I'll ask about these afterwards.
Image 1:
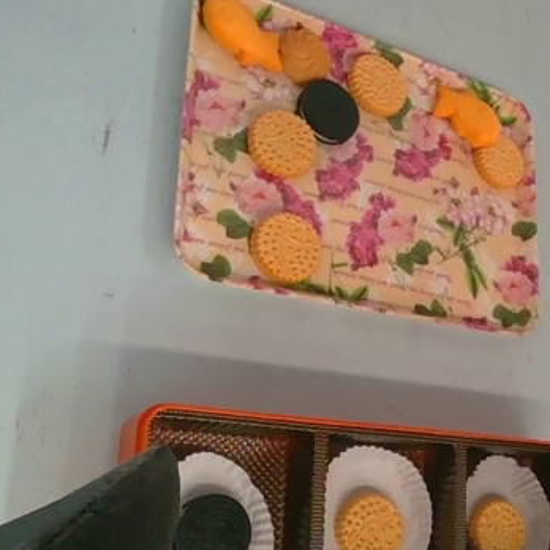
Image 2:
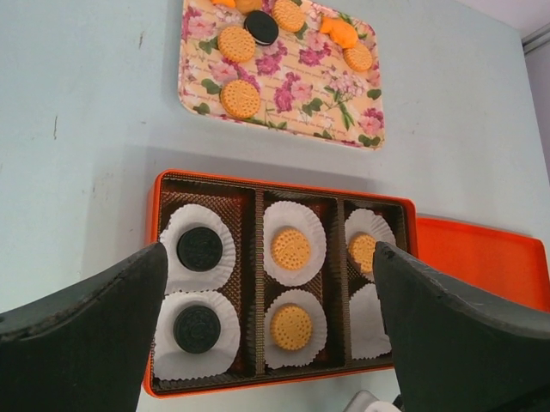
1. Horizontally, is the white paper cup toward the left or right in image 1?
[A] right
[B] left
A
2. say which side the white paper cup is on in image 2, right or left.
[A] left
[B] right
A
